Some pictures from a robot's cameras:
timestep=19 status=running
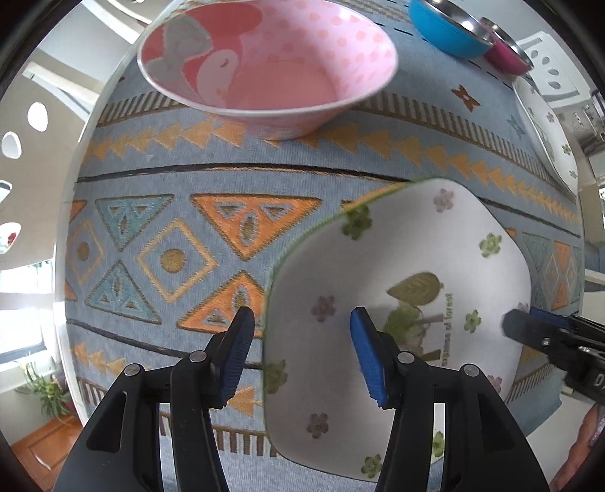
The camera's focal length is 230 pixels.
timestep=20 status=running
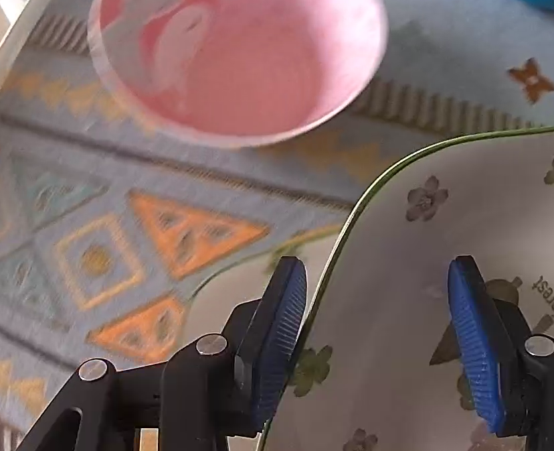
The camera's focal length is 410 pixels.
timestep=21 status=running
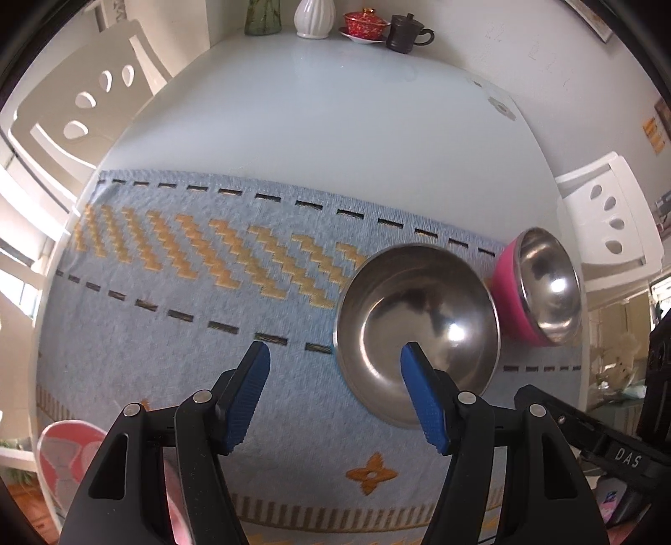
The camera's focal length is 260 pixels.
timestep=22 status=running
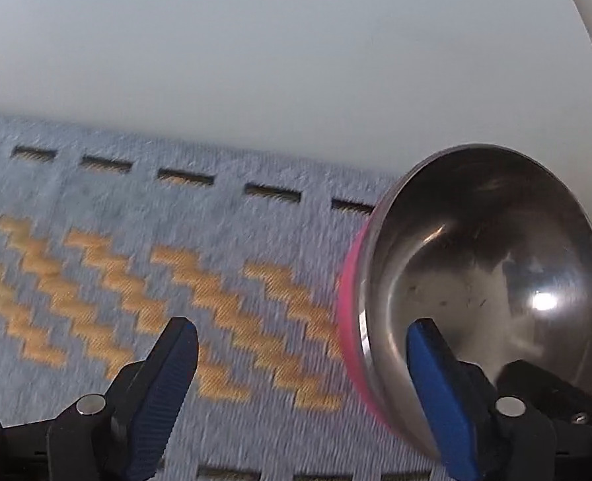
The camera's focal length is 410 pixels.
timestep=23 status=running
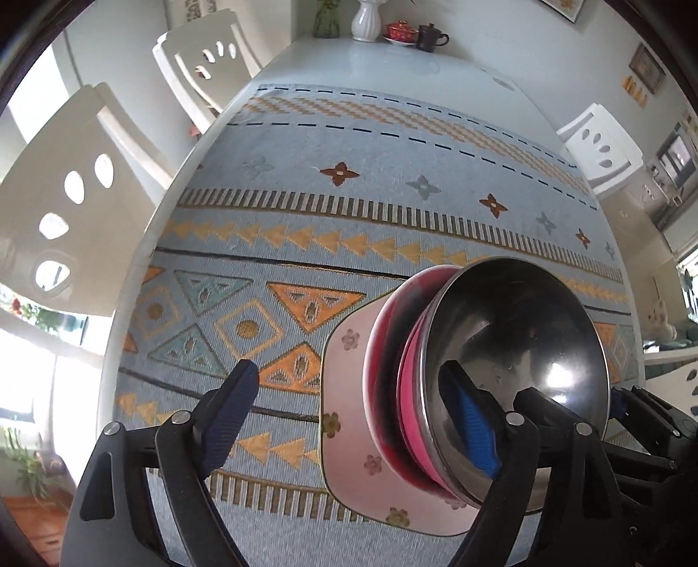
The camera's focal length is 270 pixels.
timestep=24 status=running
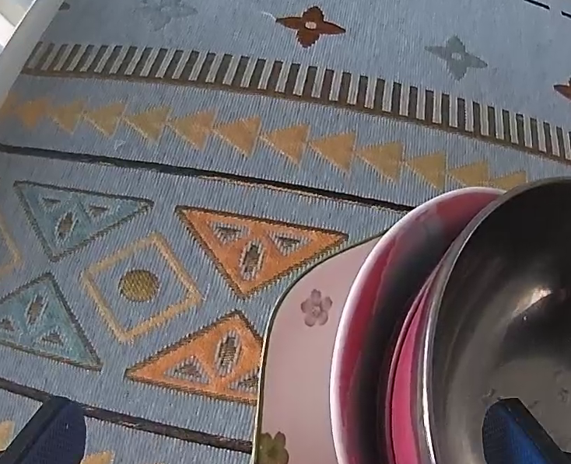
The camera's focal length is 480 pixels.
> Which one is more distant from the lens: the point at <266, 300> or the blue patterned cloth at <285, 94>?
the blue patterned cloth at <285, 94>
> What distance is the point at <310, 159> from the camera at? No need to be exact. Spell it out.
twenty-five centimetres
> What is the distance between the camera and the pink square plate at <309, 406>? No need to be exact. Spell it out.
sixteen centimetres
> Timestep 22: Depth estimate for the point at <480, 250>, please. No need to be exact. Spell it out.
fifteen centimetres
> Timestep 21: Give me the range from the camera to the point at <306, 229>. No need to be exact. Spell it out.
twenty-three centimetres
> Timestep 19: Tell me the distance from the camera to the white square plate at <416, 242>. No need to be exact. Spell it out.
twelve centimetres
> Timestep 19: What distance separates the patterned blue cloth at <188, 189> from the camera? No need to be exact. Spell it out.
fourteen centimetres
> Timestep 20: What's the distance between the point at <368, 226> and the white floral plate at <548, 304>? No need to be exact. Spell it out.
eight centimetres
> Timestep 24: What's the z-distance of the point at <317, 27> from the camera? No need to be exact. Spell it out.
thirty centimetres
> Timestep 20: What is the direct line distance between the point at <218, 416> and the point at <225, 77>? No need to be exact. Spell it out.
twenty-one centimetres
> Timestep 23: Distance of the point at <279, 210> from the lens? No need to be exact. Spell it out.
twenty-six centimetres
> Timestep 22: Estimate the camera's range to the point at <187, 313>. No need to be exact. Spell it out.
sixteen centimetres
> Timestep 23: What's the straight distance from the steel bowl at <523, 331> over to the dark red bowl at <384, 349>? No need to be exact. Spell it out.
nine centimetres
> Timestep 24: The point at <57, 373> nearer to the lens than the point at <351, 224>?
yep
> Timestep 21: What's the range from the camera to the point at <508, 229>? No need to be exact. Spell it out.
twenty-seven centimetres
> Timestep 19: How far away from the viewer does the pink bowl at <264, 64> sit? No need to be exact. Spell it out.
fourteen centimetres
